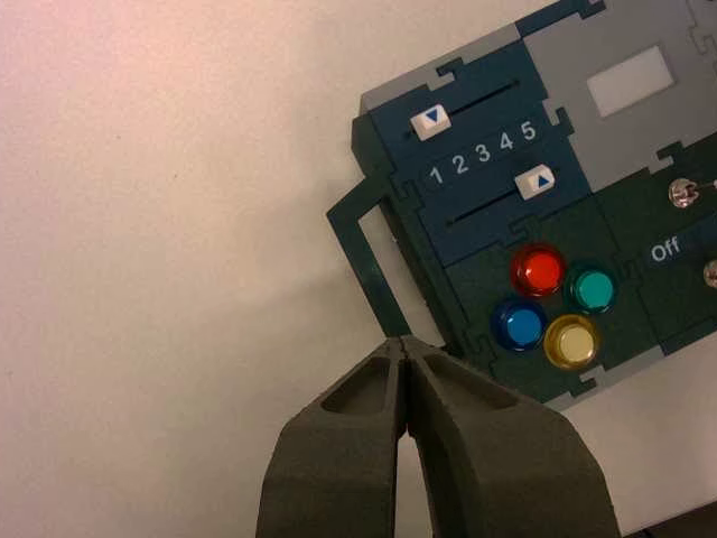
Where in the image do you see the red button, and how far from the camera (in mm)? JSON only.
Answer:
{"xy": [540, 270], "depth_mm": 272}

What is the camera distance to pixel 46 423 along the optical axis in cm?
36.4

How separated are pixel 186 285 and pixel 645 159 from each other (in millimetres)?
317

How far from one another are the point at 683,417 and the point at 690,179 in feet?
0.673

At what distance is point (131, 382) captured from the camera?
36.4cm

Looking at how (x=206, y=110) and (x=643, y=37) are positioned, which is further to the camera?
(x=206, y=110)

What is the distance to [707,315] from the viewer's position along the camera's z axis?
28.4 cm

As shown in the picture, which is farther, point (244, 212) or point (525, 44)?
point (244, 212)

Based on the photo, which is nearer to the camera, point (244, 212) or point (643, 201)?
point (643, 201)

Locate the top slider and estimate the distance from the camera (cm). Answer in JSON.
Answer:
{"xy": [431, 122], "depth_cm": 26.1}

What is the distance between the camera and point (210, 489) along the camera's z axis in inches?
14.52

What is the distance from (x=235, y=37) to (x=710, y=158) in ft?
1.066

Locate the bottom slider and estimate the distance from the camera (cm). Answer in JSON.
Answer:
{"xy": [534, 183], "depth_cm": 26.4}

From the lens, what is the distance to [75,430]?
0.364 m

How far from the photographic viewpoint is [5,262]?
0.358 metres

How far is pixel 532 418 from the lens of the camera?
0.083 metres

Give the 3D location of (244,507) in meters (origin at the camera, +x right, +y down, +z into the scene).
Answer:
(-0.086, 0.182, 0.370)

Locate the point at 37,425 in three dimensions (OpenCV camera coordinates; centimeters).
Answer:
(-23.9, 11.7, 36.4)

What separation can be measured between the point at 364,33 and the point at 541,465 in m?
0.352

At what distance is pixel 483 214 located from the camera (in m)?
0.279
